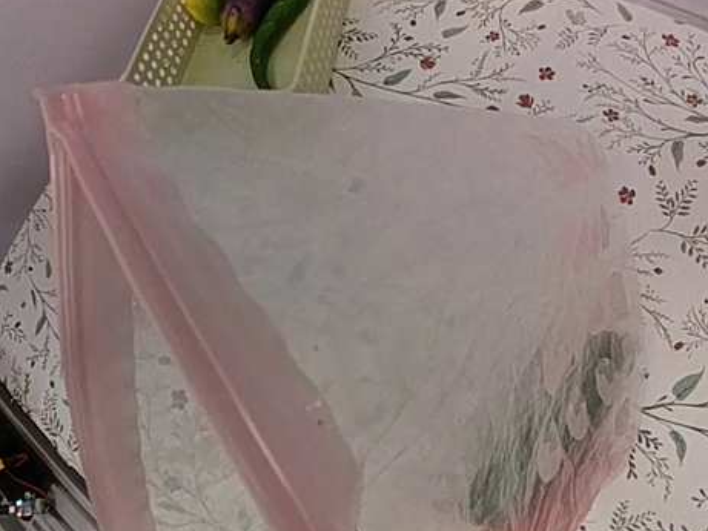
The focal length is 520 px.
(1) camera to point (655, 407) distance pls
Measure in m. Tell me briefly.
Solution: 0.34 m.
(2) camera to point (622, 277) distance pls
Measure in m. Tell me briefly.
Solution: 0.38 m.
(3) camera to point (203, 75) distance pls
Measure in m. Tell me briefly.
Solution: 0.57 m.
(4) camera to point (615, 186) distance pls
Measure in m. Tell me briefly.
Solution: 0.40 m.
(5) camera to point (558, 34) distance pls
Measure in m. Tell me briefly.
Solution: 0.46 m.
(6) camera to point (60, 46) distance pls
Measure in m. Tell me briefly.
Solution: 0.57 m.
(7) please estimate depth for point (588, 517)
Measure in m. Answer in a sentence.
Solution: It's 0.32 m away.
